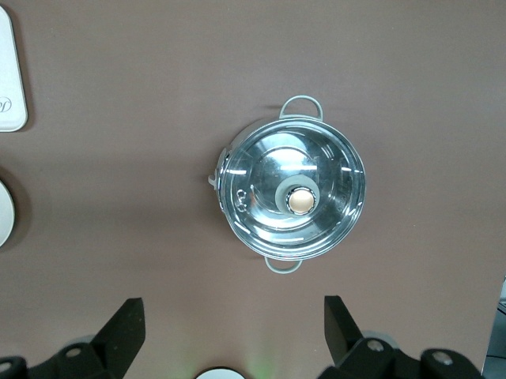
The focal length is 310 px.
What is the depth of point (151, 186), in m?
0.62
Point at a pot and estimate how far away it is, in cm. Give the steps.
Pixel: (287, 181)
Edge pixels: (231, 227), (352, 145)
Apparent span = √((352 − 231)² + (227 − 145)²) = 146 px
True span ≈ 24.1 cm
Depth = focal length × true span / apparent span = 310 × 24.1 / 146 = 51.2 cm
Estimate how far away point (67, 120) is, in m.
0.58
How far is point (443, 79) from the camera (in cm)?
60.8
